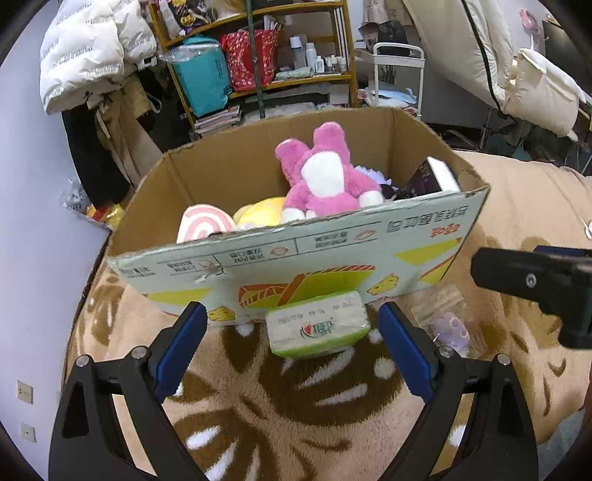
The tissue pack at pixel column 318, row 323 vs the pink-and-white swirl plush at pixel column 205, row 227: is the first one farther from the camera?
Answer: No.
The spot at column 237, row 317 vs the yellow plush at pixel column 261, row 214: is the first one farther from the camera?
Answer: No.
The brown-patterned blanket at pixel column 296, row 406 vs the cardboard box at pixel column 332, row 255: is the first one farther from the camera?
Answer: Yes.
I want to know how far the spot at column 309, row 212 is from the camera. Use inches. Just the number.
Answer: 6.3
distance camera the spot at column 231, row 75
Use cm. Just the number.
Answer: 67.3
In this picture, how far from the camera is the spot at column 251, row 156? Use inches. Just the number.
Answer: 8.5
